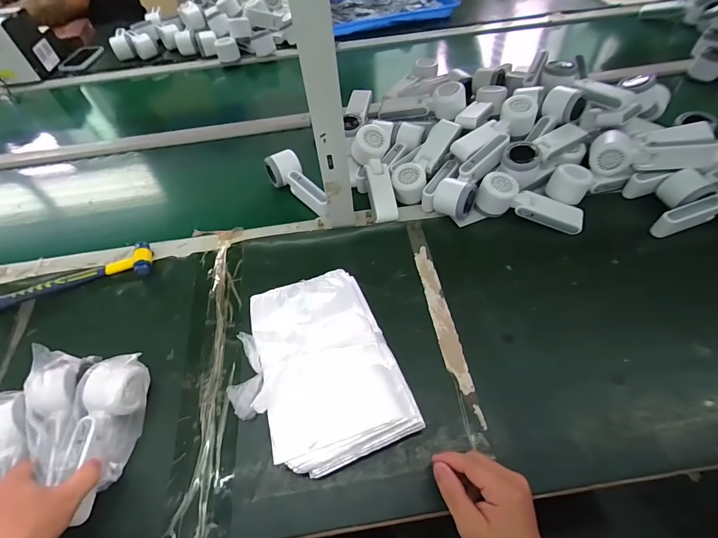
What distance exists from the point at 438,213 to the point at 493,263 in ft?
0.404

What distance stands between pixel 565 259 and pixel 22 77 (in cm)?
139.5

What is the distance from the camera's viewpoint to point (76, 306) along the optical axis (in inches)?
21.51

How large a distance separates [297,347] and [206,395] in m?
0.138

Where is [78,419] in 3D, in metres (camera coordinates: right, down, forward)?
(-0.318, 0.170, 0.410)

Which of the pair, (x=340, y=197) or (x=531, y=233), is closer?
(x=340, y=197)

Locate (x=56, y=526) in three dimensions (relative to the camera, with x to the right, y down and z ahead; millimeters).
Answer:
(-278, 237, 332)

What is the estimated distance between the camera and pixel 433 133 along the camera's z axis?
0.645 m

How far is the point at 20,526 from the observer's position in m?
0.312

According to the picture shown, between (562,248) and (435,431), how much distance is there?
35.8 cm

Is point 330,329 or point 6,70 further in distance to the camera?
point 6,70

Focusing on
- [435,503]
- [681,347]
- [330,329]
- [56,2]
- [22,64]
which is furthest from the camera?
[56,2]

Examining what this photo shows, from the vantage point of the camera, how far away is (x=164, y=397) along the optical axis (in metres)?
0.465

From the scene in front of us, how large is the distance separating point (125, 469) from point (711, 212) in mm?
847

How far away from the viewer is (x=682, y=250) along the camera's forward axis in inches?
22.91

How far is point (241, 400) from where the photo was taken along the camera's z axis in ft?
1.406

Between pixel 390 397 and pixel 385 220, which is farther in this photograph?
pixel 385 220

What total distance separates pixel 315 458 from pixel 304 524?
0.064m

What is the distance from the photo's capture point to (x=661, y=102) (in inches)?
26.53

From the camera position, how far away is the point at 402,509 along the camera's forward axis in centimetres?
38.5

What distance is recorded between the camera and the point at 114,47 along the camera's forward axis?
1.008 meters

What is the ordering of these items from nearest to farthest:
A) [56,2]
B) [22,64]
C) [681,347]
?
[681,347] → [22,64] → [56,2]

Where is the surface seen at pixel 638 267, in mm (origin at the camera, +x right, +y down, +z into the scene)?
(502, -4, 650)
